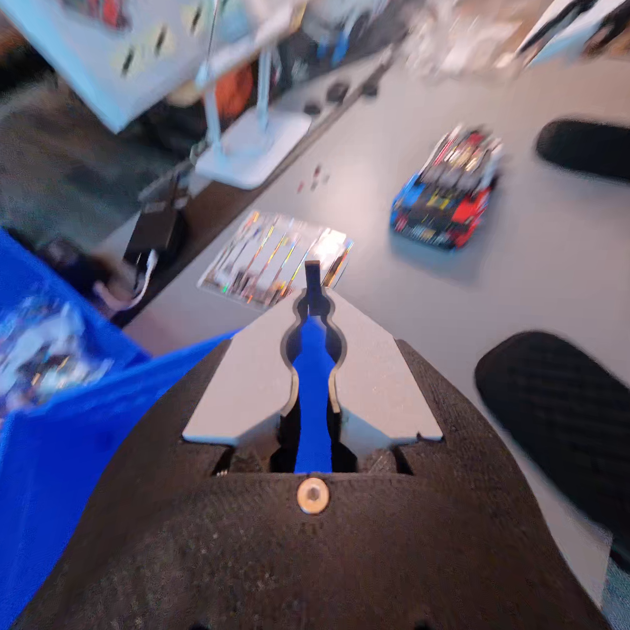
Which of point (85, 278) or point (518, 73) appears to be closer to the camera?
point (85, 278)

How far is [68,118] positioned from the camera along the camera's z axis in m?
2.14

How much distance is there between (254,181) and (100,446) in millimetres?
461

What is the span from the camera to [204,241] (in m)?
0.45

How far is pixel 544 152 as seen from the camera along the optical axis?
44.4 cm

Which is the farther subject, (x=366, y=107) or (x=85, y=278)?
(x=366, y=107)

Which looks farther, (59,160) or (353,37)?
(59,160)

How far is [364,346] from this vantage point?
0.09 meters

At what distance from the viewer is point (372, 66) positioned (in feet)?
2.10

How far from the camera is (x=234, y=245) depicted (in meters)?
0.43

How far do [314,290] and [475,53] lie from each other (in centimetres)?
78.7

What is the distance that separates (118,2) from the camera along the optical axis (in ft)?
0.95

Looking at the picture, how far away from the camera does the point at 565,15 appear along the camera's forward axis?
34.1 centimetres

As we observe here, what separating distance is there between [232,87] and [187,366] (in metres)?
2.16

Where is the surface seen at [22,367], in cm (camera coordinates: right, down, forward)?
(-36.0, 6.5, 32.6)

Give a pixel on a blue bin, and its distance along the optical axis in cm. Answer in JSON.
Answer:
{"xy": [68, 426], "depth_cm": 26.6}

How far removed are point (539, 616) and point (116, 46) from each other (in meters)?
0.50

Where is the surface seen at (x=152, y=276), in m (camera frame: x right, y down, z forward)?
(-0.259, -0.061, 0.422)
